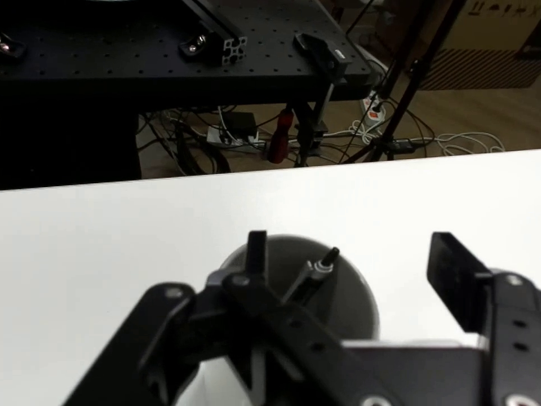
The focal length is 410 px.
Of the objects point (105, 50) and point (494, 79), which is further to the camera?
point (494, 79)

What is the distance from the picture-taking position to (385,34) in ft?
7.521

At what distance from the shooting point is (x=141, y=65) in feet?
1.436

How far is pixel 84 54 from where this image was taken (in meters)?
0.429

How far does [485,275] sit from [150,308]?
0.325ft

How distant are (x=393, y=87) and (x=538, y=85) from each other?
3.526 feet

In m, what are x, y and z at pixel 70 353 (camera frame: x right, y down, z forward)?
(-0.136, 0.103, 0.282)

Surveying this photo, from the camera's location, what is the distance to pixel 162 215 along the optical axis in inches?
14.63

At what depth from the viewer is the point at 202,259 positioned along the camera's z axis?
0.351 m

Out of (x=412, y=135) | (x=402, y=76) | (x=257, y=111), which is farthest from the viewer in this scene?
(x=402, y=76)

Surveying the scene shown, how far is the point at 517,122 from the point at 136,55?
7.260 feet

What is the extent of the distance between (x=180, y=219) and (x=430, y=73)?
2029 mm

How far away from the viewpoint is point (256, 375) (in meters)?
0.103

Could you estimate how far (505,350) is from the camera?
0.275 feet

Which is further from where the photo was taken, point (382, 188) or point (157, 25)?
point (157, 25)

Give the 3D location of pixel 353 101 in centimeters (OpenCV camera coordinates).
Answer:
(38.5, -47.3, 192.8)

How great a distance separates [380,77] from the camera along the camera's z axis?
6.559ft
